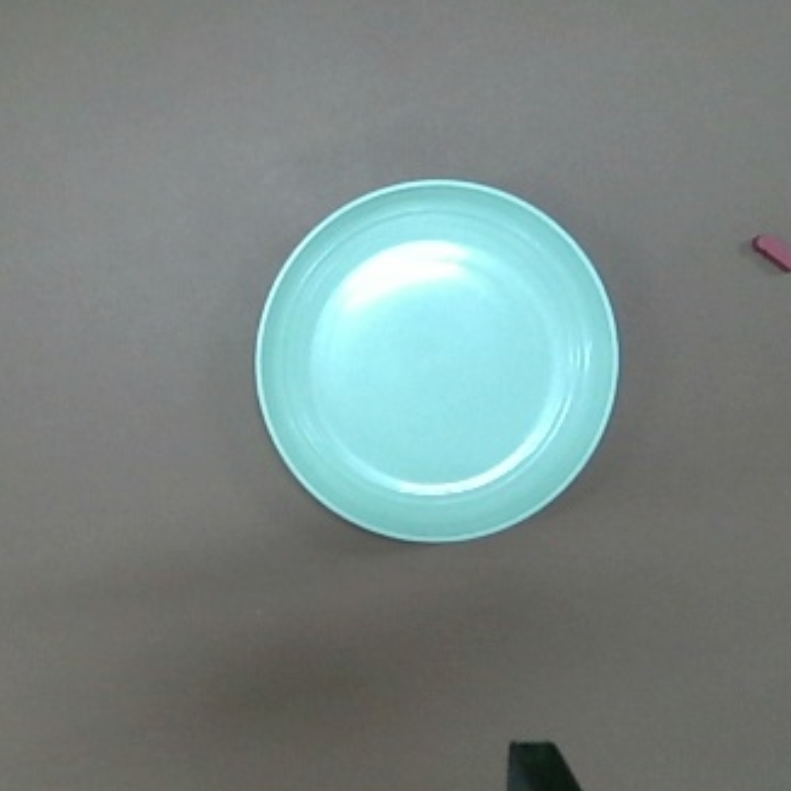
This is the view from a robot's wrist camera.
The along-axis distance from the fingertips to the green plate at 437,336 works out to 37.3 cm.
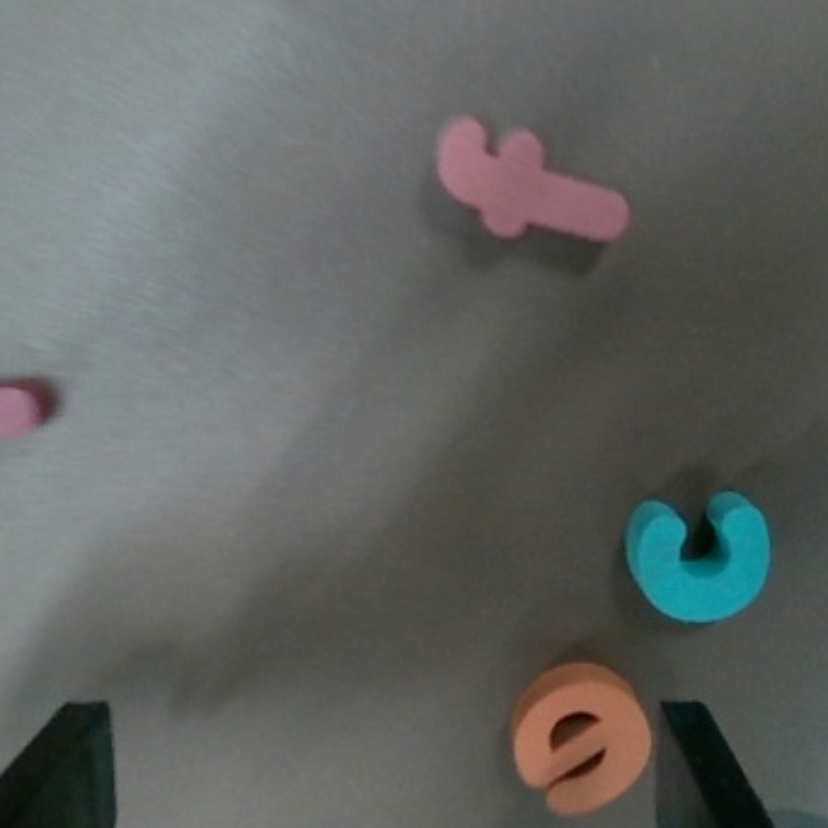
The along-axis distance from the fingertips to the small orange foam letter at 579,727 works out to 0.8 cm.
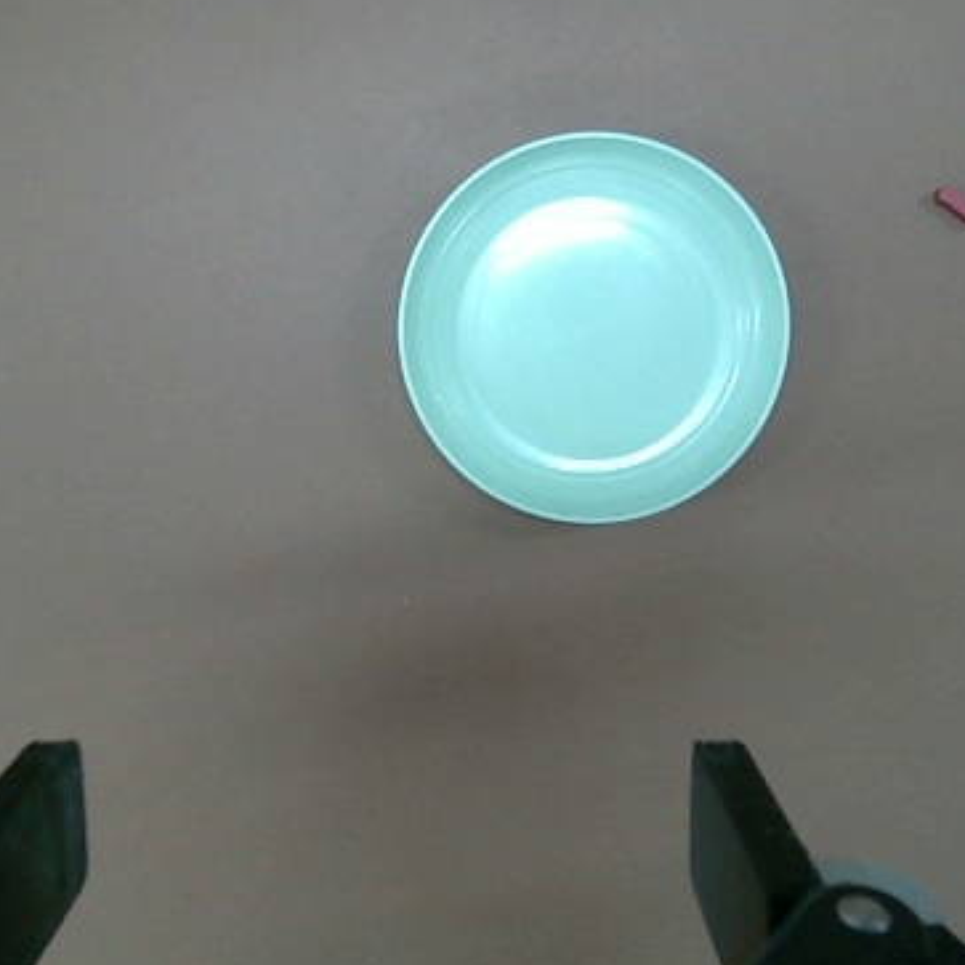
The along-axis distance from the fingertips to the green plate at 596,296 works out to 38.0 cm.
